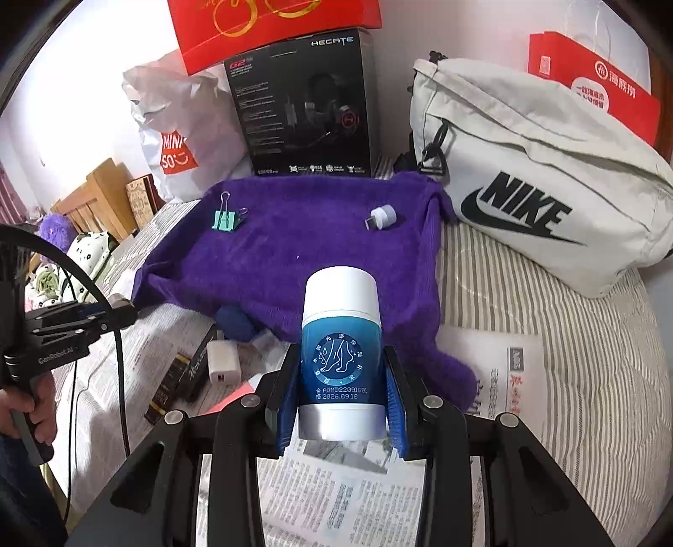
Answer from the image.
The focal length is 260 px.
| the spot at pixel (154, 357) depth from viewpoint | 0.214 m |
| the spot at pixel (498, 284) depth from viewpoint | 0.225 m |
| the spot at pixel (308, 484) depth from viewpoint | 0.138 m |
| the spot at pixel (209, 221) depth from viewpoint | 0.340 m |
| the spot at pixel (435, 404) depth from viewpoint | 0.073 m |
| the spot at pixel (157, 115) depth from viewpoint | 0.238 m |
